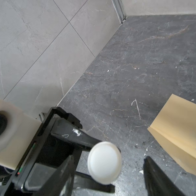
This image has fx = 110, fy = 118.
<question>Grasp planning: width of the cap at pixel 104,163?</question>
<answer>I'd put it at 2.3 cm.</answer>
<question>Depth to the cap at pixel 104,163, please.</question>
<answer>7.3 cm from the camera.</answer>
